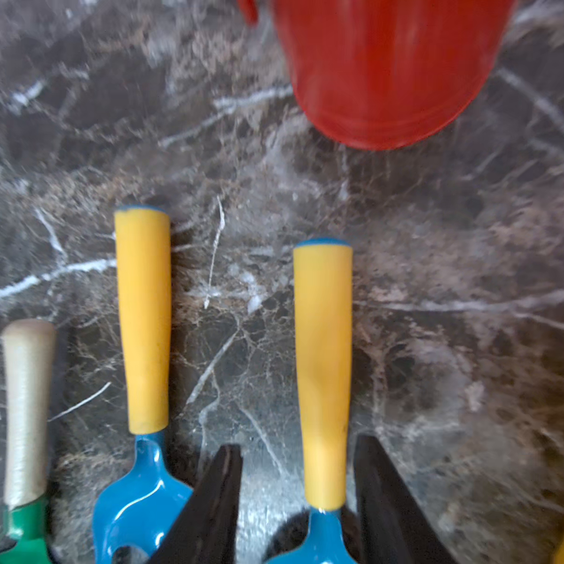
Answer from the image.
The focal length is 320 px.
| left/right shift for the red pencil cup | 2.6 cm to the right |
| the yellow handle from gripper fingertips | 3.8 cm |
| forward reach from the gripper tips to the red pencil cup | 5.7 cm |
| Tool tip up/down in camera frame to the red pencil cup | up |
